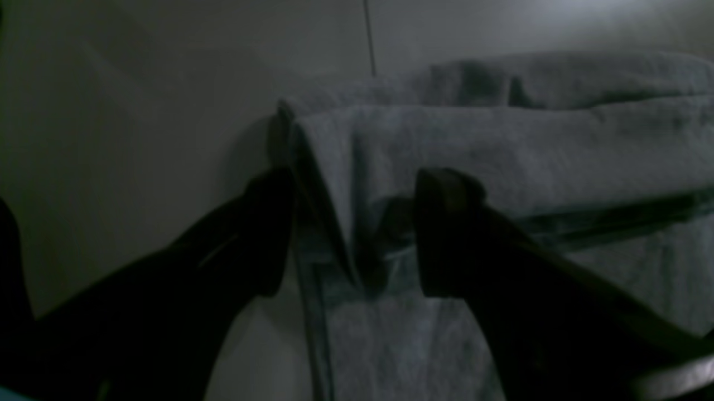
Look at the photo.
From the lens, the point at column 187, row 65 is about 5.1 inches away.
From the lens, the point at column 40, row 172 is about 4.6 inches away.
From the lens, the point at column 269, row 323 is about 5.3 inches away.
From the lens, the point at column 172, row 117 is about 5.1 inches away.
From the lens, the point at column 38, row 78 is about 4.6 inches away.
